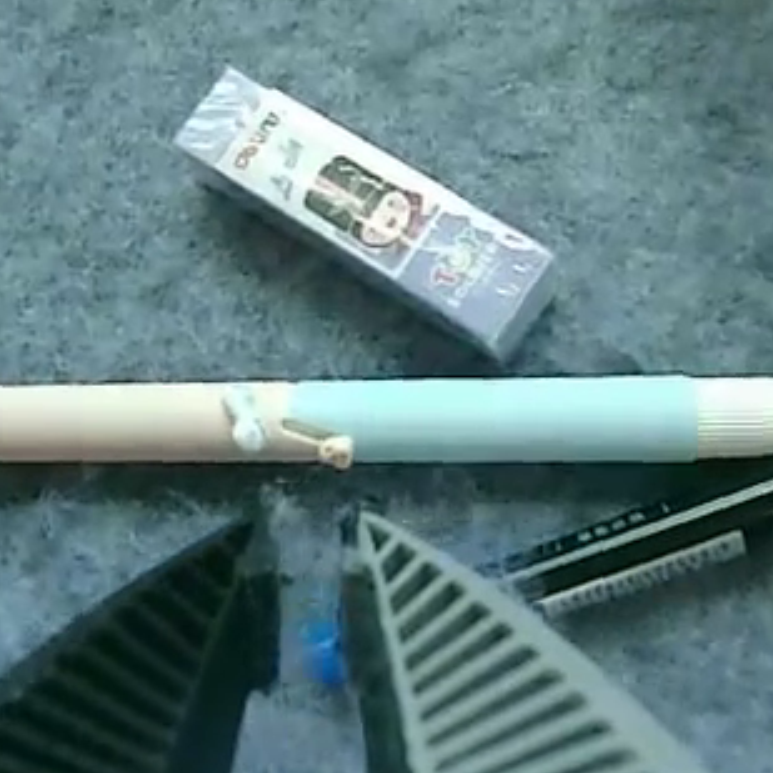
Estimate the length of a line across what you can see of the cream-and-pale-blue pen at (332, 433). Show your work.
Real size ≈ 1.3 cm
Endpoints: (332, 382), (333, 467)
Apparent size = sqrt((333 - 332)^2 + (467 - 382)^2) = 85 px
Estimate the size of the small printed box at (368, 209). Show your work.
Real size ≈ 6.4 cm
Endpoints: (198, 105), (539, 314)
Apparent size = sqrt((539 - 198)^2 + (314 - 105)^2) = 400 px
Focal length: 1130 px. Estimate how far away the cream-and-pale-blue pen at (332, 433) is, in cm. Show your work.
Distance from the camera = focal length * real size / apparent size = 1130 * 1.3 / 85 = 17.3 cm
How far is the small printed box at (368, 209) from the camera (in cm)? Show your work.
Distance from the camera = focal length * real size / apparent size = 1130 * 6.4 / 400 = 18.1 cm
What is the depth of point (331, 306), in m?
0.188
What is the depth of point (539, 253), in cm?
16.7
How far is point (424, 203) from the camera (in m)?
0.172
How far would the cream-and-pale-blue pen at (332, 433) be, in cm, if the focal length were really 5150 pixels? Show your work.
Distance from the camera = focal length * real size / apparent size = 5150 * 1.3 / 85 = 78.8 cm
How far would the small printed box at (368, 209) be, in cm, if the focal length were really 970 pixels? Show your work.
Distance from the camera = focal length * real size / apparent size = 970 * 6.4 / 400 = 15.5 cm
